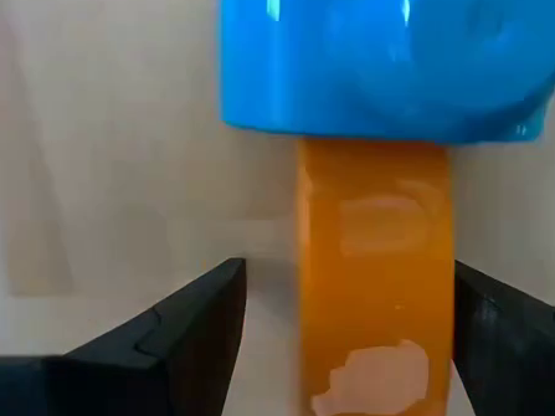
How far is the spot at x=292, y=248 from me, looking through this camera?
114 mm
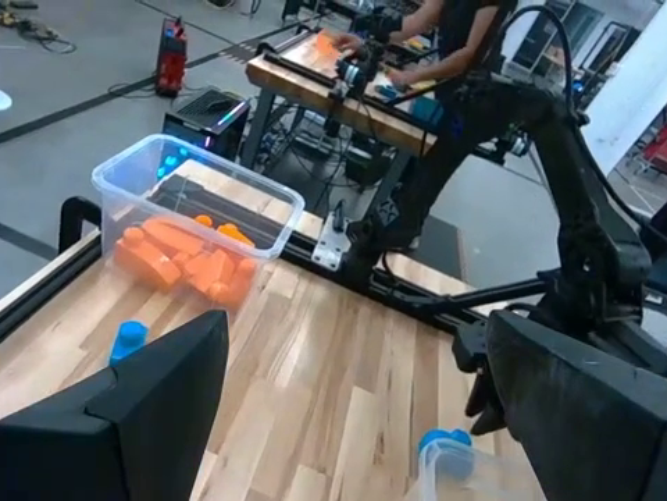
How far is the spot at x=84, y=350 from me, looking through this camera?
523 mm
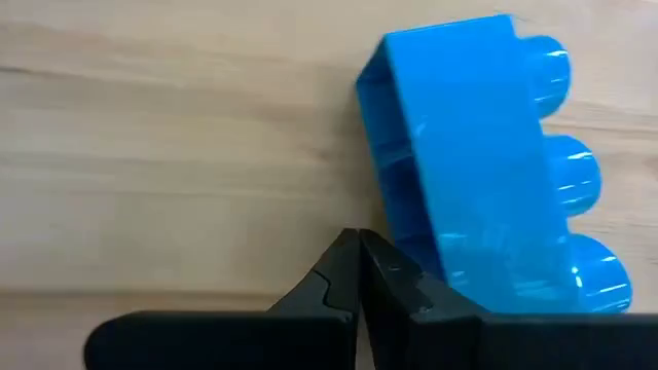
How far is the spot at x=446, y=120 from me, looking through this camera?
79 mm
